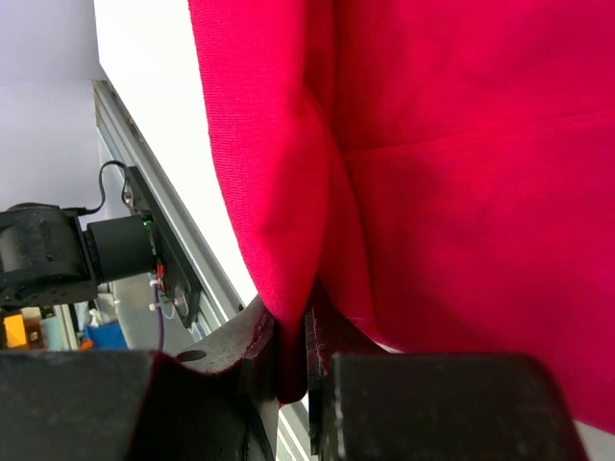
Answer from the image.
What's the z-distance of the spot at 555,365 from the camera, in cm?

About 9.7cm

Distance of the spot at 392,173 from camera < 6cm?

No

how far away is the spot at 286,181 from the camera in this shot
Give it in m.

About 0.101m

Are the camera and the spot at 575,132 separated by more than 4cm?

Yes

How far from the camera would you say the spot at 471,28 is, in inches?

About 3.8in

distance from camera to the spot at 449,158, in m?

About 0.110m

